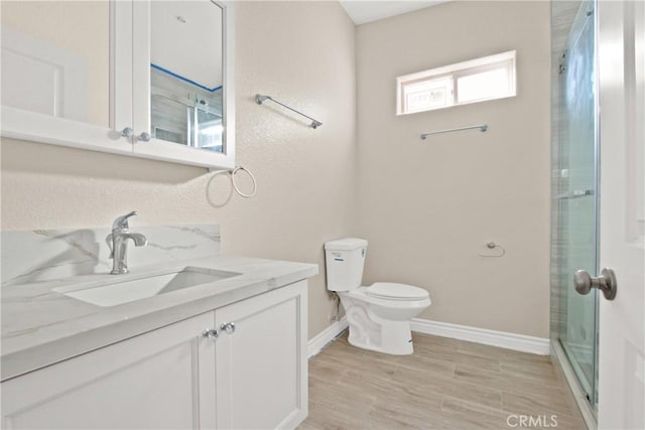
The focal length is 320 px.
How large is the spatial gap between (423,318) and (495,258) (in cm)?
75

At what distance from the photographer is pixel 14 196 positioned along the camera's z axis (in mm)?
926

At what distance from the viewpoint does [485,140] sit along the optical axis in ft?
8.04

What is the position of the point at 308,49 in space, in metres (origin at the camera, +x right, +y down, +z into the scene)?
(-0.10, -1.18, 2.27)

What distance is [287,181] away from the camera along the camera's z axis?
2047 millimetres

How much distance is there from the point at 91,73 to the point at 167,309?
0.83 meters

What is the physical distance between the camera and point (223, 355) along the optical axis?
948mm

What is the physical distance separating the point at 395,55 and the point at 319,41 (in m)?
0.78

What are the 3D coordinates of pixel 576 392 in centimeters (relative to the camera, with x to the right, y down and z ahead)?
(129, 90, 161)

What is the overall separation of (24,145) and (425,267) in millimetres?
2542

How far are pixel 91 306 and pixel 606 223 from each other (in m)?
1.15

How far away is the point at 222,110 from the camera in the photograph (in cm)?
147

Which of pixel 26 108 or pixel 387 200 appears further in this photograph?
pixel 387 200

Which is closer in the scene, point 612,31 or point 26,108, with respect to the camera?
point 612,31

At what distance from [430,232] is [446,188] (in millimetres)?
377

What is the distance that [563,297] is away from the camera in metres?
2.08

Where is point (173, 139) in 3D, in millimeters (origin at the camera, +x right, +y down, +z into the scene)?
(-590, -300, 1264)

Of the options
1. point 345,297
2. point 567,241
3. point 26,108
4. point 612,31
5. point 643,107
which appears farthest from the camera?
point 345,297

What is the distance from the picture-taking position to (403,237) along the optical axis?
276cm

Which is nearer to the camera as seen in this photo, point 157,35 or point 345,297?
point 157,35

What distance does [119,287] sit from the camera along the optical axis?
1.05 metres

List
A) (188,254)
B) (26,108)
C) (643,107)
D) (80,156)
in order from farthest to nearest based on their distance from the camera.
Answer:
(188,254)
(80,156)
(26,108)
(643,107)

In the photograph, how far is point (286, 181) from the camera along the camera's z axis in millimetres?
2035
